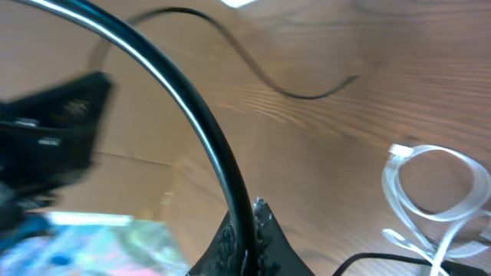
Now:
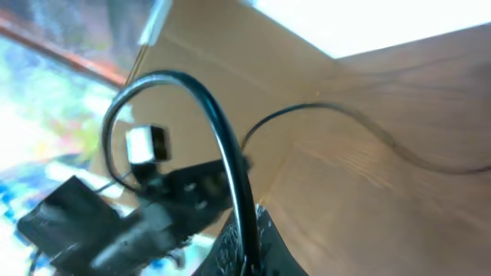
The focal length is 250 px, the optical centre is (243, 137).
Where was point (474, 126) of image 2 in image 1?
[349, 58]
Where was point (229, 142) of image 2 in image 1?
moved
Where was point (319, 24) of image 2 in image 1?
out of view
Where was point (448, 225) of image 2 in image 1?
[338, 147]
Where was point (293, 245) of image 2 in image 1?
[213, 206]
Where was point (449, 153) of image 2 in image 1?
[334, 86]
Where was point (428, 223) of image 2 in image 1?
[324, 150]
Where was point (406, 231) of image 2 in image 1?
[308, 162]
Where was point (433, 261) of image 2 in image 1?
[330, 181]
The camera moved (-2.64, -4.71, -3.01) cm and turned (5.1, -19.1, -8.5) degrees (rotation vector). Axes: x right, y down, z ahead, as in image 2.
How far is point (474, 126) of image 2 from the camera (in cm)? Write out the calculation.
Match in image 1: (349, 58)
Lens distortion: small
Corrected for the turn = (349, 58) rotated by (-5.1, 19.1, 8.5) degrees = (476, 93)
Parallax in y = 93 − 126 = -33 px
Pixels from centre = 93 − 137 = -44 px
Depth = (focal length × move down − pixels from centre × move ahead) ÷ parallax = (250 × (-4.71) − (-44) × (-3.01)) ÷ (-33) = (-1177.5 − 132.44) ÷ (-33) = -1309.94 ÷ (-33) = 39.7 cm
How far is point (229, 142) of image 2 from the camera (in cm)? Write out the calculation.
Match in image 1: it moved, so can't triangulate
Depth by eye ≈ 8.3 cm
